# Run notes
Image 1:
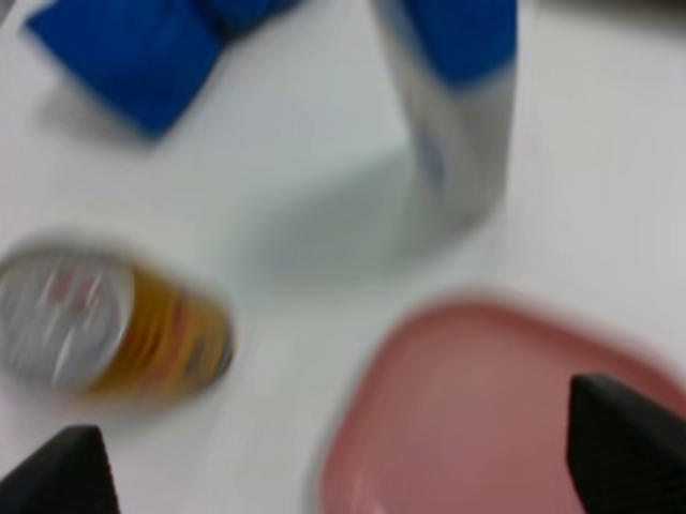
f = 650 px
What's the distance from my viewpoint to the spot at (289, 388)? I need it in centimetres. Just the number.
31.3
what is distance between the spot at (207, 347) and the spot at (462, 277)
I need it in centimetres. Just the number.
12.2
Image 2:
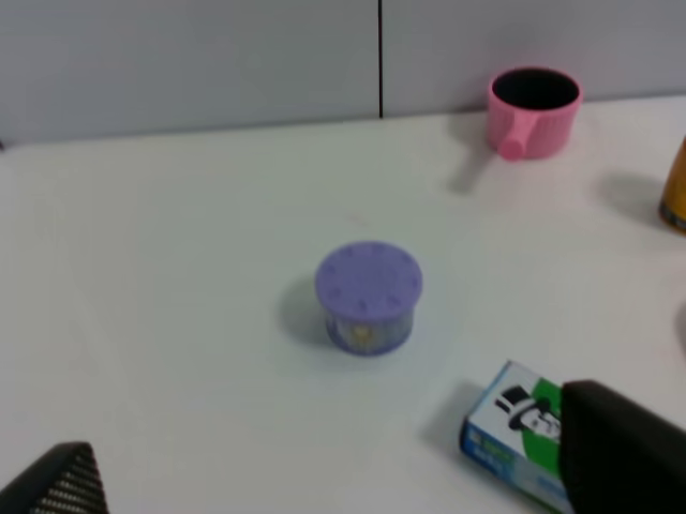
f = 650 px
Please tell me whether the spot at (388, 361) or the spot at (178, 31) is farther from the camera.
spot at (178, 31)
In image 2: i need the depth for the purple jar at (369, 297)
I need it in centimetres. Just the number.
45.8
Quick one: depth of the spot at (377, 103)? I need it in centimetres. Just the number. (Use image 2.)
72.3
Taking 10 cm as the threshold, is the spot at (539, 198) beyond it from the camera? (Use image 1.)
yes
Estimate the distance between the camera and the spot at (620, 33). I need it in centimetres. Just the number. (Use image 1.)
32.4
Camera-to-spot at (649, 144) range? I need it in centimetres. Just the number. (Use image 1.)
30.2
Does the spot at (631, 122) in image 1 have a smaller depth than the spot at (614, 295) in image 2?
yes
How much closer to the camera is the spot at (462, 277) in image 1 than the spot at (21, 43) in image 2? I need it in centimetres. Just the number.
35.9
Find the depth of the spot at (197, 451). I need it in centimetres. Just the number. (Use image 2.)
44.2
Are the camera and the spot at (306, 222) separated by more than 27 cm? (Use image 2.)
yes
